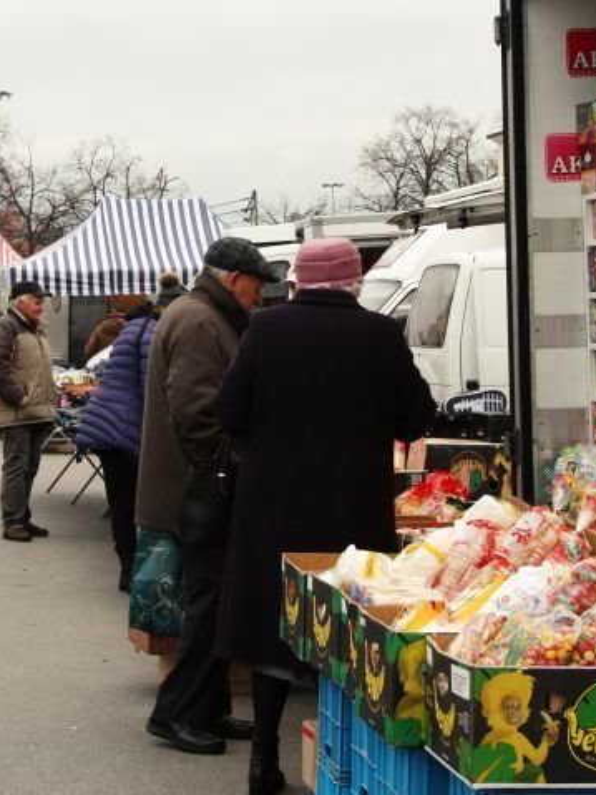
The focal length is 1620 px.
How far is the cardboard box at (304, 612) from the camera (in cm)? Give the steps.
Edge pixels: (318, 553), (301, 661)
Physical span ≈ 34.8 cm
Apparent span = √((318 - 301)² + (661 - 553)²) = 109 px
Depth = focal length × physical span / apparent span = 1620 × 34.8 / 109 = 517.2 cm
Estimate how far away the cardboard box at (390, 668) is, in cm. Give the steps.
Edge pixels: (357, 608), (419, 747)
Physical span ≈ 37.3 cm
Apparent span = √((419 - 357)² + (747 - 608)²) = 152 px
Depth = focal length × physical span / apparent span = 1620 × 37.3 / 152 = 397.5 cm
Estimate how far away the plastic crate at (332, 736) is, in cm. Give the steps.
Edge pixels: (335, 683), (332, 794)
Physical span ≈ 32.7 cm
Apparent span = √((335 - 332)² + (794 - 683)²) = 111 px
Depth = focal length × physical span / apparent span = 1620 × 32.7 / 111 = 477.2 cm
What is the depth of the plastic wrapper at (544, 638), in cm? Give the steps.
Edge pixels: (512, 638), (578, 638)
Physical span ≈ 15.6 cm
Apparent span = 578 - 512 = 66 px
Depth = focal length × physical span / apparent span = 1620 × 15.6 / 66 = 382.9 cm
